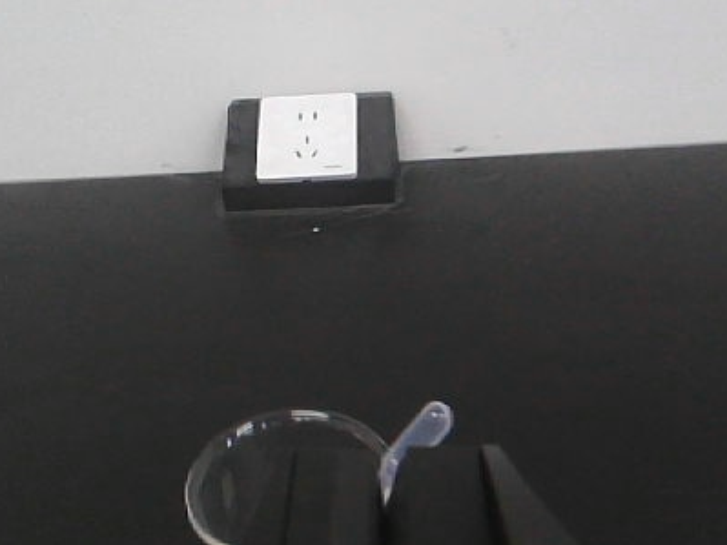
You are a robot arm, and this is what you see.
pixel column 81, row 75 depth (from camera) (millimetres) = 799
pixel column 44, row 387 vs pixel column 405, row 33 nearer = pixel column 44, row 387
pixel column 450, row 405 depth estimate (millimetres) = 511
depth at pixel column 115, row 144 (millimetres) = 831
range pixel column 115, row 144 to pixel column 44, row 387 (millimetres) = 323
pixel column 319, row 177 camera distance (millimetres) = 741
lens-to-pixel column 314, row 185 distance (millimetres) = 742
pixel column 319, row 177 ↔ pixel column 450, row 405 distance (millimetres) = 289
